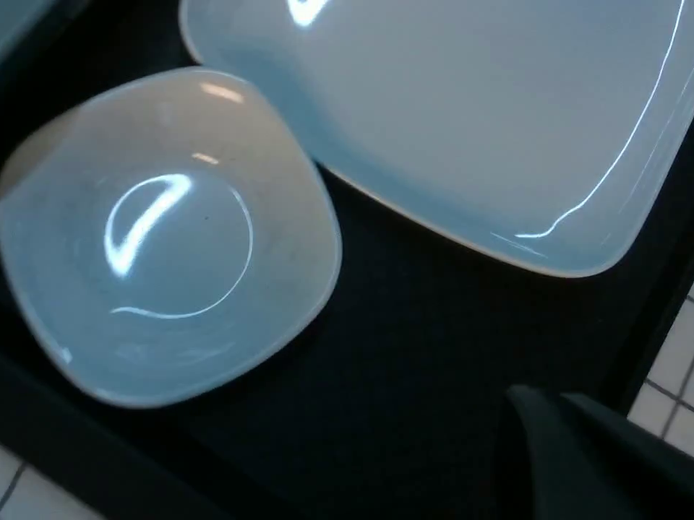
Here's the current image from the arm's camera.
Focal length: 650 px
[request] what's the gap in depth from point (554, 430) to point (463, 145)
(Unit: cm) Tell me briefly.
[reply] Depth difference is 21.1 centimetres.
[request] what's the gap in depth from point (118, 449) to point (489, 182)
(Unit: cm) Tell me briefly.
[reply] Depth difference is 7.3 centimetres.
[request] How far from the camera would you say point (607, 245) is (cm)? Tell me briefly.
[reply] It's roughly 29.6 centimetres from the lens.
[request] What's the 3D distance point (476, 288) to point (118, 449) (cm)? Tell me briefly.
[reply] I'd say 16.7 centimetres.
[request] Is distance camera to point (237, 309) smaller than 40 centimetres?
[reply] yes
[request] How far apart are point (489, 182) and point (237, 309) in real space, point to point (cm)? Tell me briefly.
[reply] About 13.1 centimetres apart.
